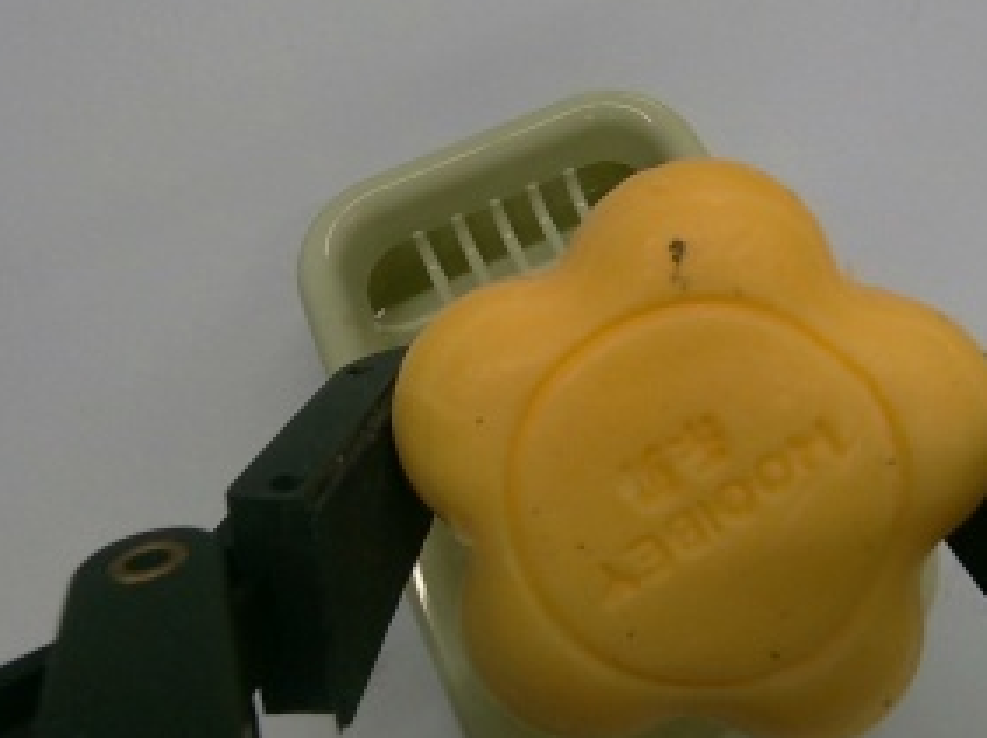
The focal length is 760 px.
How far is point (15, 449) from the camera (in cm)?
16.7
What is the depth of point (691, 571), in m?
0.07
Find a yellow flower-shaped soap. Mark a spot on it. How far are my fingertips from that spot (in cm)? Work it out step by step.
Where the fingertips would meet: at (663, 404), depth: about 11.4 cm
Yellow flower-shaped soap: at (698, 421), depth: about 6.7 cm
Ahead = object depth - fingertip depth = 6.7 - 11.4 = -4.7 cm
Right of the fingertips: about -0.1 cm
Down from the fingertips: about -0.1 cm
Straight-line distance = sqrt(ahead^2 + right^2 + down^2) = sqrt((-4.7)^2 + (-0.1)^2 + (-0.1)^2) = 4.7 cm
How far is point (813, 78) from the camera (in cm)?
19.8
